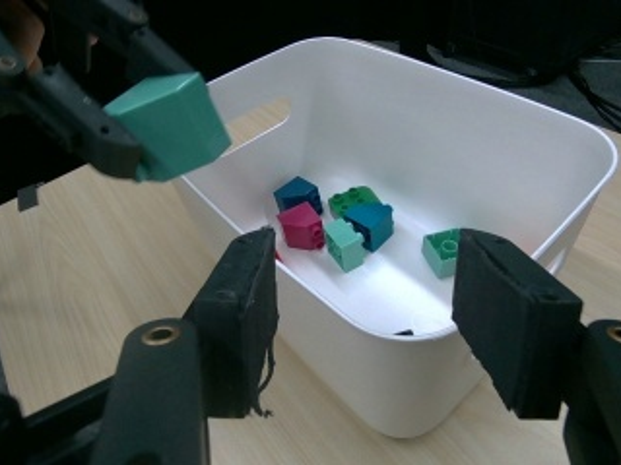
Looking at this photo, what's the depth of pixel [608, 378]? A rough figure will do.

6 centimeters

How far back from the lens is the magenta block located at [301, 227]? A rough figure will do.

36 centimeters

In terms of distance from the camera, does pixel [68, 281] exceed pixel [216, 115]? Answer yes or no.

yes

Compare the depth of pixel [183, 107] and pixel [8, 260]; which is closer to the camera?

pixel [183, 107]

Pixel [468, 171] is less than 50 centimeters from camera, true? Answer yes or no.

yes

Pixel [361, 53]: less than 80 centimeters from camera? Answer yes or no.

yes

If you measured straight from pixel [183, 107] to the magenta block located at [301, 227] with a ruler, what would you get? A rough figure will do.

22 centimeters

